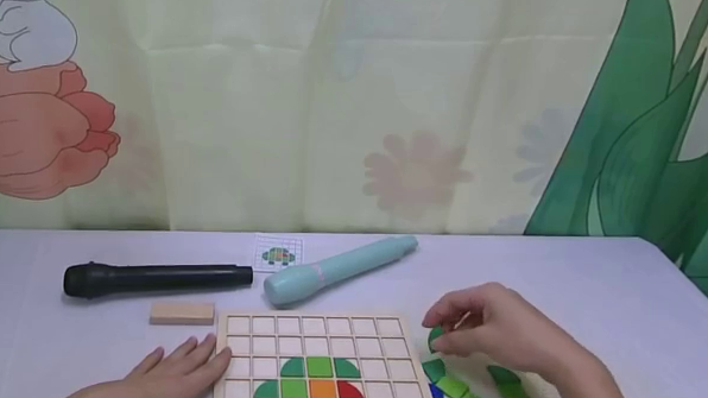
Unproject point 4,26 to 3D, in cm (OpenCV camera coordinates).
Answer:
(-41.1, -22.2, 56.9)

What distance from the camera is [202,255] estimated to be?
0.744 m

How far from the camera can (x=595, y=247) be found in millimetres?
877

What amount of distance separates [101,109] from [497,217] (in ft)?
1.944

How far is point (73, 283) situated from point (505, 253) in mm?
576

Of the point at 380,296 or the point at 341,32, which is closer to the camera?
the point at 341,32

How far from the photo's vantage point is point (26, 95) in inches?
25.03

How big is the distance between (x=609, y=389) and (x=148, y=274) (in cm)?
48.5

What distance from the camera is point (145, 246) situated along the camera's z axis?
2.493 ft

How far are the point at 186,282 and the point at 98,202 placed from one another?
0.212 m

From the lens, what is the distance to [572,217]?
0.889 meters

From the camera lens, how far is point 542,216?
34.94 inches

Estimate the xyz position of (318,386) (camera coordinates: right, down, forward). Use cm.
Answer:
(-4.2, 21.4, 62.7)

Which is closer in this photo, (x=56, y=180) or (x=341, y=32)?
(x=341, y=32)

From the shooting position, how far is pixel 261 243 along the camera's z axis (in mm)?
808

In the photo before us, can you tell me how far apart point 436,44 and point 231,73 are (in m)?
0.257

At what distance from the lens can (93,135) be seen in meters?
0.710

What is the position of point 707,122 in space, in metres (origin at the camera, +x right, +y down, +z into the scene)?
(0.484, -0.127, 0.890)

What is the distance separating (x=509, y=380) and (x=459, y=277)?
0.150 meters

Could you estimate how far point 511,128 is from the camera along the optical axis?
79.7 centimetres
